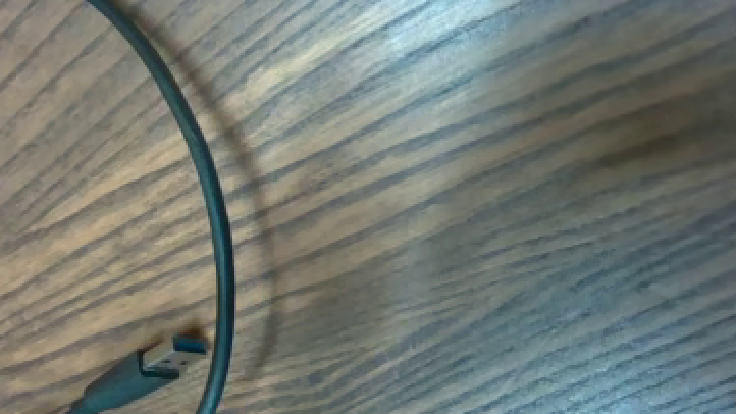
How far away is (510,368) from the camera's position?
0.16 meters

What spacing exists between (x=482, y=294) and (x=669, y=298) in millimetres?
40

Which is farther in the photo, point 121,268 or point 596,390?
point 121,268

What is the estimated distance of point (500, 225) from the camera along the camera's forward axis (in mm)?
150

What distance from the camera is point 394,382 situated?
0.551ft

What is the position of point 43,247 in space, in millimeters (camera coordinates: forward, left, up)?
(189, 95, -12)

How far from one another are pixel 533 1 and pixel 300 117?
0.188 ft

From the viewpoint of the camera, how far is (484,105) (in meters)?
0.14

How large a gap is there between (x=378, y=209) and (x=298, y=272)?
28mm

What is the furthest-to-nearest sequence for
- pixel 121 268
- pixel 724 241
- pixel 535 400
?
pixel 121 268 → pixel 535 400 → pixel 724 241

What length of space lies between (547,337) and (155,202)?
0.10m

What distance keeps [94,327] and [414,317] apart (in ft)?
0.32

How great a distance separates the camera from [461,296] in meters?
0.16

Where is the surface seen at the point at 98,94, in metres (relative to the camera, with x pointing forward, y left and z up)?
(0.170, 0.071, 0.029)

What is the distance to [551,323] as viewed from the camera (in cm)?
15.3

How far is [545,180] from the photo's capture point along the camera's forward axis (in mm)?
145

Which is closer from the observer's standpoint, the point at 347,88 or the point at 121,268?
the point at 347,88

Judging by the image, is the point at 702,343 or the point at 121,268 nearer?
the point at 702,343

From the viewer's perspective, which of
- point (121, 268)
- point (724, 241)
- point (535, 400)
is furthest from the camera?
point (121, 268)

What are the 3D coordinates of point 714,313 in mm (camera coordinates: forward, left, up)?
(143, -73, -23)

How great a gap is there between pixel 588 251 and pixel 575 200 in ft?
0.04

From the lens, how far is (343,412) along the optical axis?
17.5cm

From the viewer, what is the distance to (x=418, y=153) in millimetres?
151
